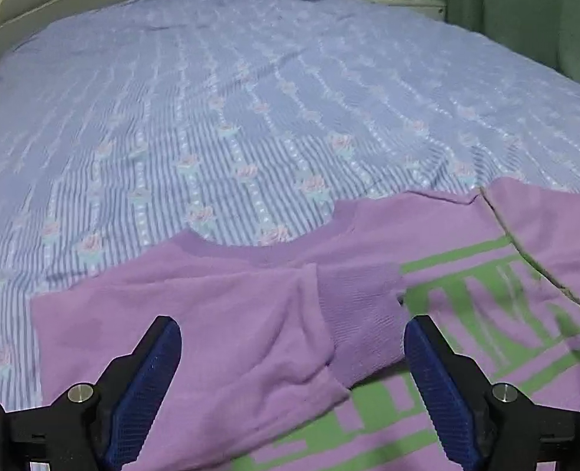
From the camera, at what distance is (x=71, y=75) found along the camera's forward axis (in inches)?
27.63

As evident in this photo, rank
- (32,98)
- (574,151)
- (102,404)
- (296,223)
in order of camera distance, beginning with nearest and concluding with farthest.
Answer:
(102,404), (296,223), (574,151), (32,98)

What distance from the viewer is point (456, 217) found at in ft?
0.938

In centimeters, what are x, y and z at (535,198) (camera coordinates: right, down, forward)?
(23.2, -3.4, 28.6)

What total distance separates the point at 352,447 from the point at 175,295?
0.496ft

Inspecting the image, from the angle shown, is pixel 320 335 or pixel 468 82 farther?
pixel 468 82

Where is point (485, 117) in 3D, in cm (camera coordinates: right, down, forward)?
(25.5, -15.3, 40.6)

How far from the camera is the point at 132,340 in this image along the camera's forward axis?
0.220 metres

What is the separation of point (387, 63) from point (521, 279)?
0.433 m

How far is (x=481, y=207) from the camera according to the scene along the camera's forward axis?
290 millimetres

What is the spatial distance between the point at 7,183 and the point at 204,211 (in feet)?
1.068

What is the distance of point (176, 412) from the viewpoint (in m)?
0.190

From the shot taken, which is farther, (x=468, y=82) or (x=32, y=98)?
(x=32, y=98)

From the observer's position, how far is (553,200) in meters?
0.295

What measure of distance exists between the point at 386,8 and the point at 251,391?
44.13 inches

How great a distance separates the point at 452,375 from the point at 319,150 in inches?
12.15

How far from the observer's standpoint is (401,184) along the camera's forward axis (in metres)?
0.322

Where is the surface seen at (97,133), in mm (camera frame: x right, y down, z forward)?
(-265, -139, 436)

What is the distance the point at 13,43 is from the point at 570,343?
6.696ft

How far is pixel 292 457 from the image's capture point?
0.577ft

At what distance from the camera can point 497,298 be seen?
0.744 ft

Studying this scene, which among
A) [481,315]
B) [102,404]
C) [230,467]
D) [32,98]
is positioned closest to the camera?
[102,404]

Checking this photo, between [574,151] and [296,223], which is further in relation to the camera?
[574,151]
